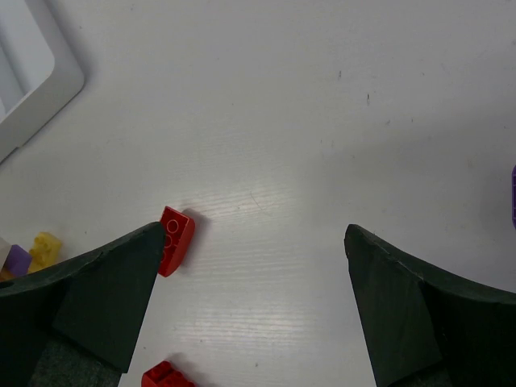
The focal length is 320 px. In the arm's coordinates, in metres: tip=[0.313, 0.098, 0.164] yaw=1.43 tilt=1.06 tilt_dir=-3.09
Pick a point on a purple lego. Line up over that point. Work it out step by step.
Purple lego: at (18, 260)
Going straight down, the gripper lands at: (315, 236)
Error right in the image ≈ -0.317 m
Error up in the image ≈ -0.026 m
Image right, in the arm's axes = (cos(yaw), sin(yaw)) = (cos(1.43), sin(1.43)) = (0.140, 0.990)
Image up, in the arm's axes = (-sin(yaw), cos(yaw)) = (-0.990, 0.140)
Move = error right · image right + error up · image up = -0.317 · (0.140, 0.990) + (-0.026) · (-0.990, 0.140) = (-0.019, -0.317) m
Target = tip + move = (0.313, 0.098) + (-0.019, -0.317) = (0.294, -0.219) m
Length of the move = √((-0.019)² + (-0.317)²) = 0.318 m
Lined up to begin with (within 0.02 m)? 0.318 ≥ 0.02, so no
